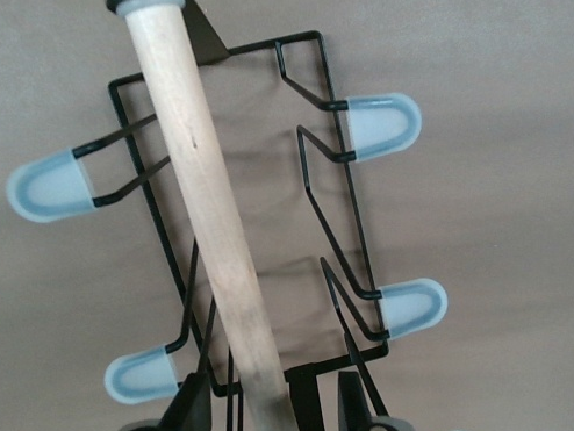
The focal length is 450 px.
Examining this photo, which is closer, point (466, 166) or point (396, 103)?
point (396, 103)

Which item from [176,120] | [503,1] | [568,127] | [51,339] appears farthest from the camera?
[51,339]

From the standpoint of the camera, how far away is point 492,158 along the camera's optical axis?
0.988 ft

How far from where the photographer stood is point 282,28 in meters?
0.276

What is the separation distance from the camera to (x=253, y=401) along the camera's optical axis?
0.140m

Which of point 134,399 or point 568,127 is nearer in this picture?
point 134,399

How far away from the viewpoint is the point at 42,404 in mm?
333

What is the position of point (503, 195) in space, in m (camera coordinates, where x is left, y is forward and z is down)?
(-0.151, 0.308, -0.014)

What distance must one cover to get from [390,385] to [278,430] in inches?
8.83

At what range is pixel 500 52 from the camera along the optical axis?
0.284m

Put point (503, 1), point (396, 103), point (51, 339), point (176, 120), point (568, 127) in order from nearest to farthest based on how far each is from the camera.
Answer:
1. point (176, 120)
2. point (396, 103)
3. point (503, 1)
4. point (568, 127)
5. point (51, 339)

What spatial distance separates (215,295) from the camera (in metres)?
0.133

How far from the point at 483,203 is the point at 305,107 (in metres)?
0.141

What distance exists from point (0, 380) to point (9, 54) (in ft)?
0.741

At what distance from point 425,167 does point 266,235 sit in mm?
117

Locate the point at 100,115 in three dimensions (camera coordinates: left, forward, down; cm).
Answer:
(11.6, 28.5, -6.2)

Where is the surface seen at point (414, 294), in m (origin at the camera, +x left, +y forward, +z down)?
(-0.046, 0.161, 0.029)

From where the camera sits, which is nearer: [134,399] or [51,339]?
[134,399]

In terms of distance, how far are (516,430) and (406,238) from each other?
197 mm

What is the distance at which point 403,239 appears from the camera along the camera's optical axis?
0.313 m

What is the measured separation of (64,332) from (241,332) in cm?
24.1

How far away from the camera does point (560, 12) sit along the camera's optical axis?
280 mm

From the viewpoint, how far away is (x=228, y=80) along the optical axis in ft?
0.928
